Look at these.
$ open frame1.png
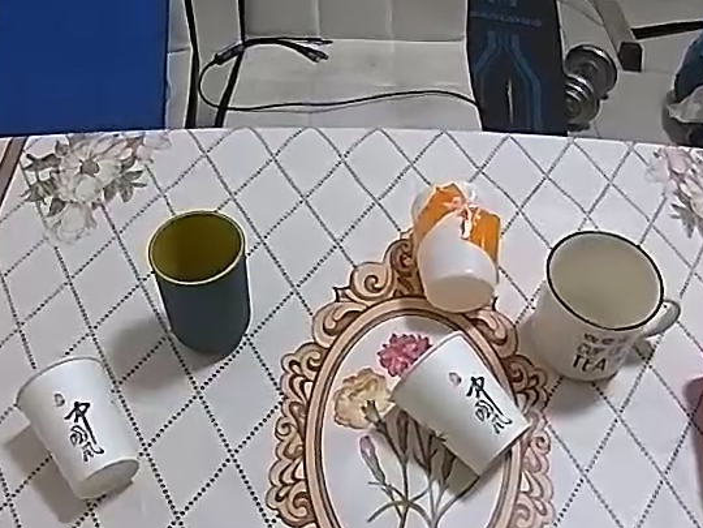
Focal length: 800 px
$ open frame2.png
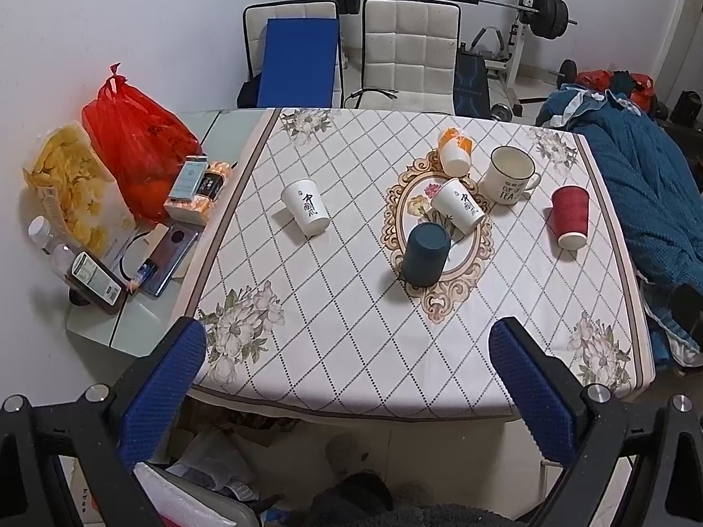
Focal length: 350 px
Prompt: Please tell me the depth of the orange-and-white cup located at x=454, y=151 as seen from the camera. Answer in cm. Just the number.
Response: 66.7

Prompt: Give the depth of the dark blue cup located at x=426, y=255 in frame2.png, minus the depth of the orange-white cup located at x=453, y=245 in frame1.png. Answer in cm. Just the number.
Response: -11.4

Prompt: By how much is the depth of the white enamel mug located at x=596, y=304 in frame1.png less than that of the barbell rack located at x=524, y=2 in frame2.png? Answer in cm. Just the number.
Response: 111.5

